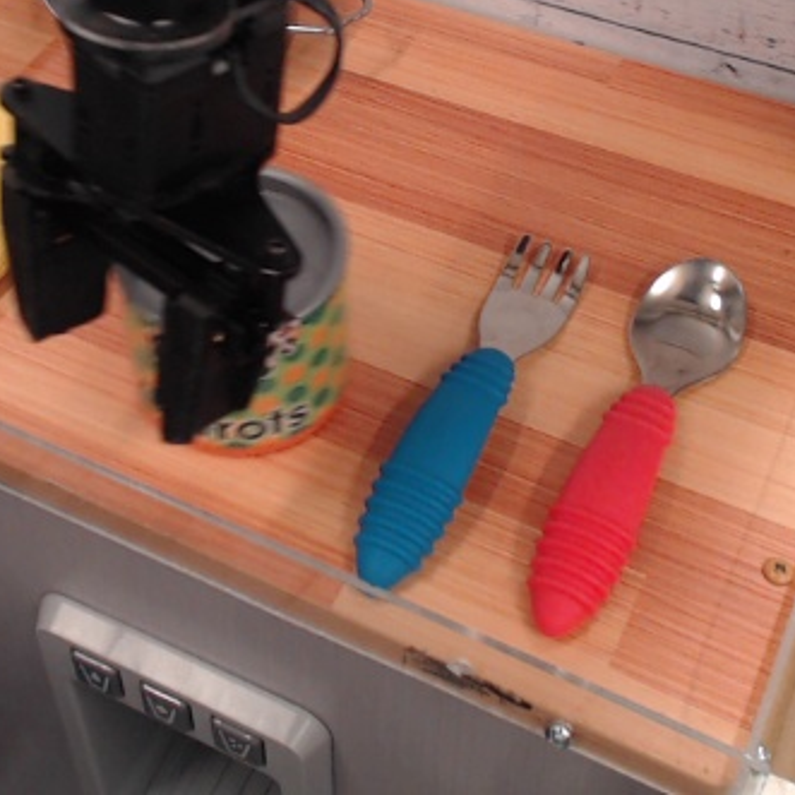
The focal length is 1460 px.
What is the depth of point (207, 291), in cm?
33.9
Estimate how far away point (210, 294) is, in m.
0.338
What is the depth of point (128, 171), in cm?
33.9
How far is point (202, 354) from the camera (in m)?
0.340
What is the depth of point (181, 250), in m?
0.357
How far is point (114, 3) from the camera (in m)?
0.320
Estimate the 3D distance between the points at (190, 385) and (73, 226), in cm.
5.8
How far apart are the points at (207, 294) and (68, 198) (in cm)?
5.7
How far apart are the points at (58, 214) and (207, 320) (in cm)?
6.6
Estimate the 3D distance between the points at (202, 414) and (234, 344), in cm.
2.1
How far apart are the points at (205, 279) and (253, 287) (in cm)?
1.1
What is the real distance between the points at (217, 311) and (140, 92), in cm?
5.3
